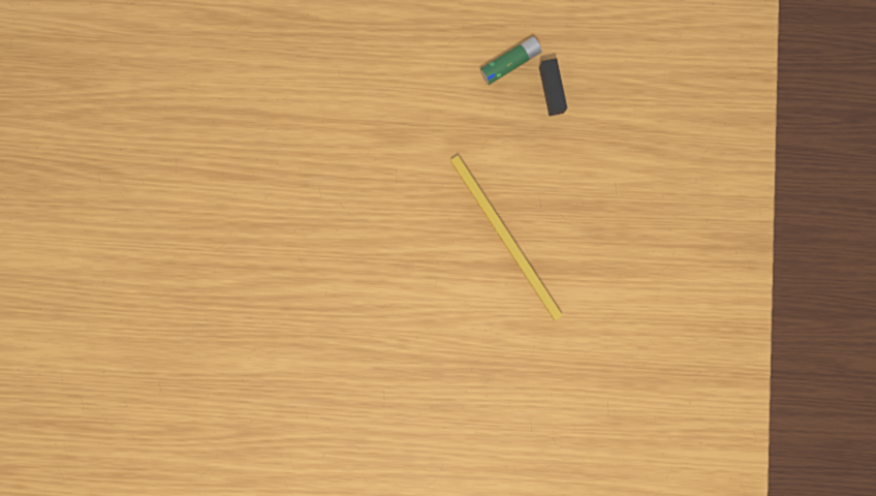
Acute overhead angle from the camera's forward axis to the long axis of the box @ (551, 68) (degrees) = 15
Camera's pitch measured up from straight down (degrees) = 3
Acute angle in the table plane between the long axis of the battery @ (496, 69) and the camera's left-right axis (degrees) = 32
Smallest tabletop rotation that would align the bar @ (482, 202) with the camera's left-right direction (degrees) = 57
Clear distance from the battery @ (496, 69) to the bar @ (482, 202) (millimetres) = 87
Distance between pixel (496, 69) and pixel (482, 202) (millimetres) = 147
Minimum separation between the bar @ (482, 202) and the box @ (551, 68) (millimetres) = 112
